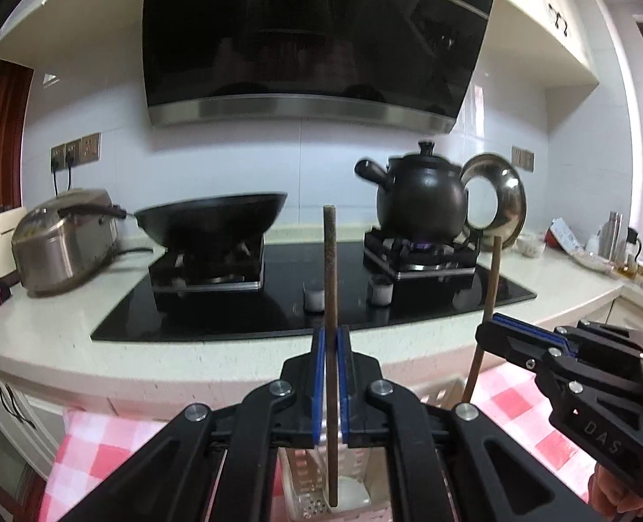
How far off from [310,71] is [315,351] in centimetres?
69.2

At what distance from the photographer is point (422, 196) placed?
0.506m

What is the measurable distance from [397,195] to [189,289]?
17.16 inches

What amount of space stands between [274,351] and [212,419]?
25.0 cm

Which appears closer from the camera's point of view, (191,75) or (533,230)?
(191,75)

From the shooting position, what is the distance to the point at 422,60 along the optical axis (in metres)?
0.558

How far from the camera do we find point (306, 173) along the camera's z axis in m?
0.794

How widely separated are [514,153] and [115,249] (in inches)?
59.59

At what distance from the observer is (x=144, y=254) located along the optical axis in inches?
26.87

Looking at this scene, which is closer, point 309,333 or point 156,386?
point 156,386

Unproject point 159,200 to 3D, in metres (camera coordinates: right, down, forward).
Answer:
(-0.497, -0.188, 0.721)

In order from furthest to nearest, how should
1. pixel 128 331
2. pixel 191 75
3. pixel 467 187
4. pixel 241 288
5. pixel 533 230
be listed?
pixel 533 230
pixel 467 187
pixel 191 75
pixel 241 288
pixel 128 331

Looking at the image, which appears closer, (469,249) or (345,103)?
(469,249)

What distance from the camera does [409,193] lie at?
1.680 feet

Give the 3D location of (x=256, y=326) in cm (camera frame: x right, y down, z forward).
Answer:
(-8.7, 8.7, 35.4)

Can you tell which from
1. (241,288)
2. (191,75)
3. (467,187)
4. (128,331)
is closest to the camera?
(128,331)

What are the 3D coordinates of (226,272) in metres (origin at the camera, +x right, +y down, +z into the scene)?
(-0.169, 0.020, 0.465)

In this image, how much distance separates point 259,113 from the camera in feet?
2.114

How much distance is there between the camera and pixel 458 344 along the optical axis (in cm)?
31.3

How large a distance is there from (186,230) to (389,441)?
43.3 centimetres

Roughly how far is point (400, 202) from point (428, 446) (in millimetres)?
517

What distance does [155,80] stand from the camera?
48.5 centimetres

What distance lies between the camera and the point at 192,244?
436 millimetres
